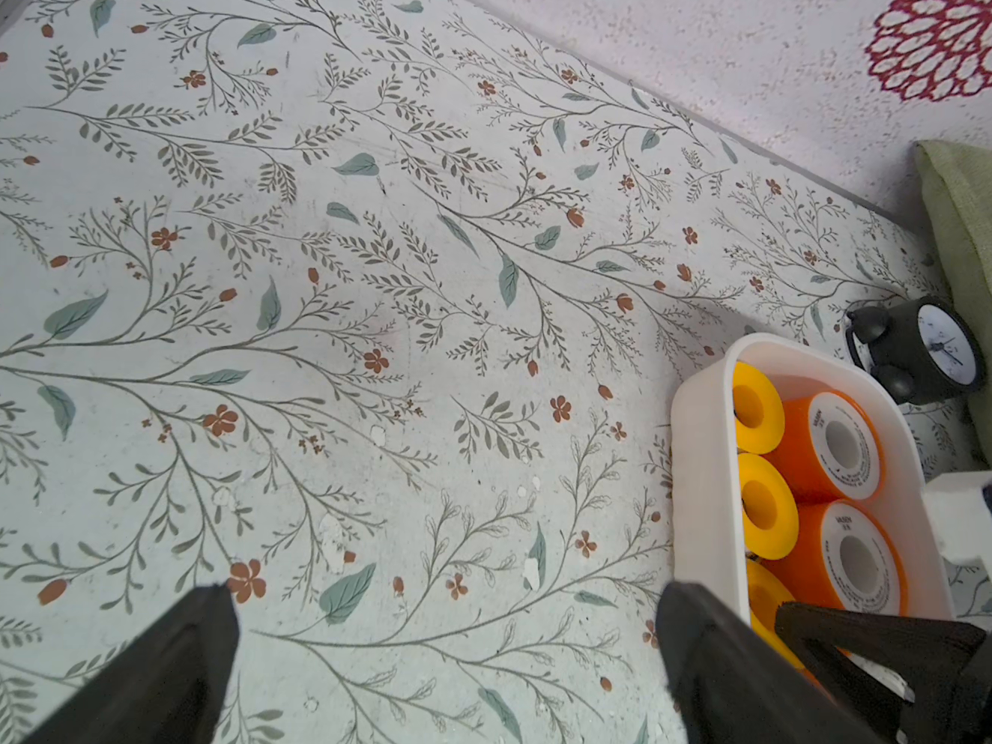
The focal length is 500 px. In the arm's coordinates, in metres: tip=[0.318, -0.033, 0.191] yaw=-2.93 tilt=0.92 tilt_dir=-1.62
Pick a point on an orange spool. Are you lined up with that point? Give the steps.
Orange spool: pixel (842, 569)
Where the gripper would land if lowered straight down: (343, 578)
Gap right in the image ≈ 0.289 m
Gap up in the image ≈ 0.001 m
Image right, in the arm's axes = (cos(yaw), sin(yaw)) = (cos(-2.93), sin(-2.93)) = (-0.978, -0.210)
Image up, in the arm's axes = (-sin(yaw), cos(yaw)) = (0.210, -0.978)
Move = gap right × image right + gap up × image up = 0.289 × (-0.978, -0.210) + 0.001 × (0.210, -0.978) = (-0.282, -0.062) m
Target = tip + move = (0.318, -0.033) + (-0.282, -0.062) = (0.036, -0.095) m
Distance to move = √((-0.282)² + (-0.062)²) = 0.289 m
Lined up (within 0.02 m)? 0.289 ≥ 0.02, so no
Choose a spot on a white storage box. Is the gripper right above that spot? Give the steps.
White storage box: pixel (802, 373)
Where the gripper would land if lowered straight down: (343, 578)
Gap right in the image ≈ 0.309 m
Gap up in the image ≈ 0.122 m
Image right, in the arm's axes = (cos(yaw), sin(yaw)) = (cos(-2.93), sin(-2.93)) = (-0.978, -0.210)
Image up, in the arm's axes = (-sin(yaw), cos(yaw)) = (0.210, -0.978)
Move = gap right × image right + gap up × image up = 0.309 × (-0.978, -0.210) + 0.122 × (0.210, -0.978) = (-0.277, -0.184) m
Target = tip + move = (0.318, -0.033) + (-0.277, -0.184) = (0.041, -0.217) m
Distance to move = √((-0.277)² + (-0.184)²) = 0.333 m
Lined up (within 0.02 m)? 0.333 ≥ 0.02, so no
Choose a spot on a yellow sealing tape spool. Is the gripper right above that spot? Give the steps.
Yellow sealing tape spool: pixel (757, 401)
Where the gripper would land if lowered straight down: (343, 578)
Gap right in the image ≈ 0.258 m
Gap up in the image ≈ 0.098 m
Image right, in the arm's axes = (cos(yaw), sin(yaw)) = (cos(-2.93), sin(-2.93)) = (-0.978, -0.210)
Image up, in the arm's axes = (-sin(yaw), cos(yaw)) = (0.210, -0.978)
Move = gap right × image right + gap up × image up = 0.258 × (-0.978, -0.210) + 0.098 × (0.210, -0.978) = (-0.232, -0.150) m
Target = tip + move = (0.318, -0.033) + (-0.232, -0.150) = (0.086, -0.183) m
Distance to move = √((-0.232)² + (-0.150)²) = 0.276 m
Lined up (within 0.02 m)? 0.276 ≥ 0.02, so no
